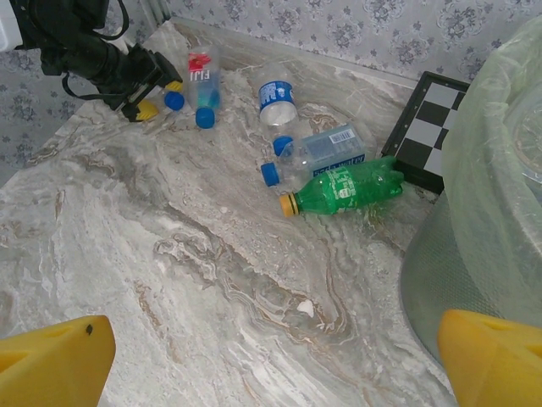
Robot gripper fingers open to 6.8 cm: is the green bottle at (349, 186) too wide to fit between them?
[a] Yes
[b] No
[b]
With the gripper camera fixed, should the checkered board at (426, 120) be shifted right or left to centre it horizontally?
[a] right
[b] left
[b]
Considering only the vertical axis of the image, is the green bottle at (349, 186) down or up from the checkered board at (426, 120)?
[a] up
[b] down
[b]
